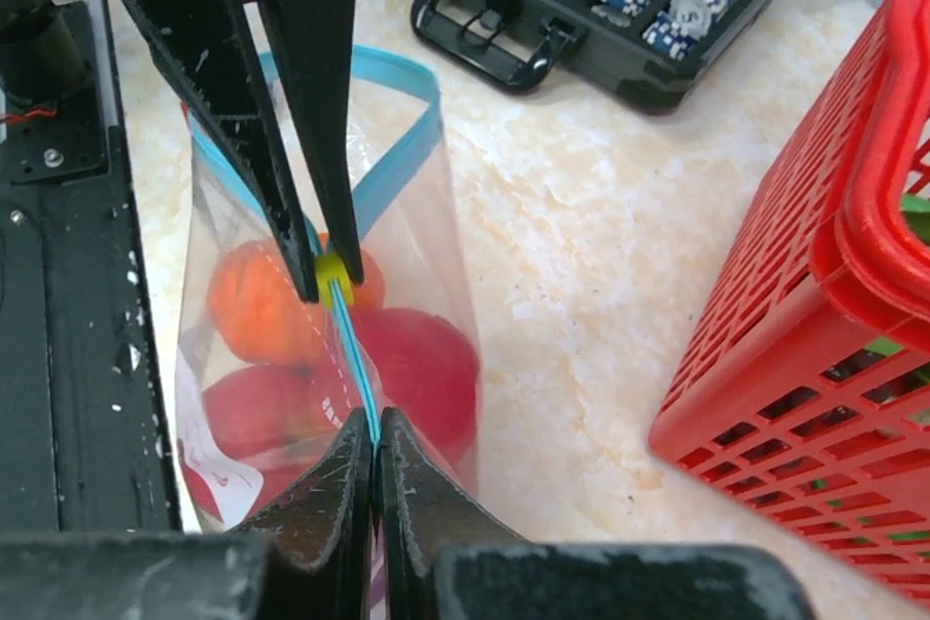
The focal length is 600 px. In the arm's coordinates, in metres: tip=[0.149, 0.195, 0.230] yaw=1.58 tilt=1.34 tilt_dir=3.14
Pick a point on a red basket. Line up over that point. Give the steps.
Red basket: pixel (797, 423)
Spot straight below the gripper: (364, 546)
Offset right in the picture ≈ 0.176 m
Offset up in the picture ≈ 0.030 m
Picture right, in the arm's axes = (cos(yaw), sin(yaw)) = (cos(1.58), sin(1.58)) = (-0.009, 1.000)
Picture up, in the arm's axes = (-sin(yaw), cos(yaw)) = (-1.000, -0.009)
Move = offset right × picture right + offset up × picture up = 0.176 × (-0.009, 1.000) + 0.030 × (-1.000, -0.009) = (-0.032, 0.176) m
Target = tip + move = (0.149, 0.195) + (-0.032, 0.176) = (0.117, 0.371) m
Length of the move = √((-0.032)² + 0.176²) = 0.179 m
Lined up before moving (within 0.02 m)? 0.179 ≥ 0.02, so no
